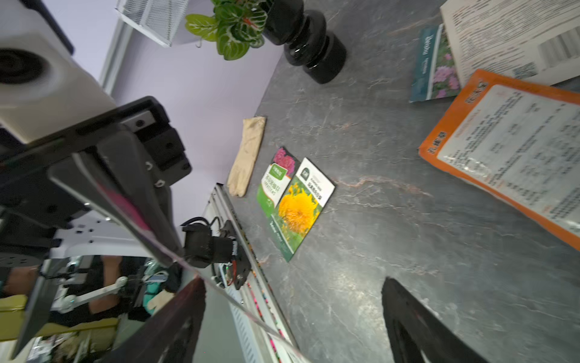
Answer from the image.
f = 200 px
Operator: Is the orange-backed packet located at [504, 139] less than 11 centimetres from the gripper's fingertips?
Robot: no
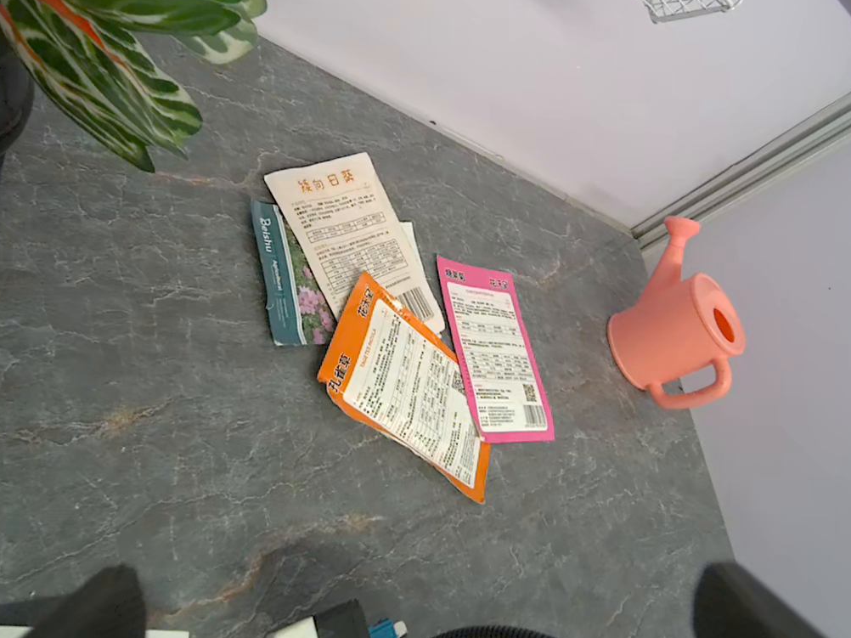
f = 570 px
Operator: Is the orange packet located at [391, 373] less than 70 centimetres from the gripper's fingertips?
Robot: yes
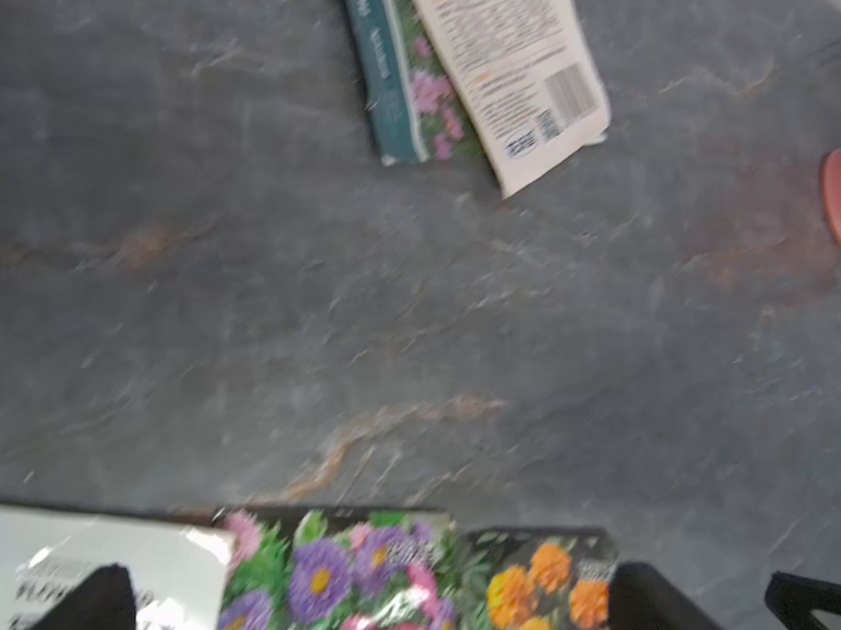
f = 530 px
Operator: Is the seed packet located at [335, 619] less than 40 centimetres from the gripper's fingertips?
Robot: yes
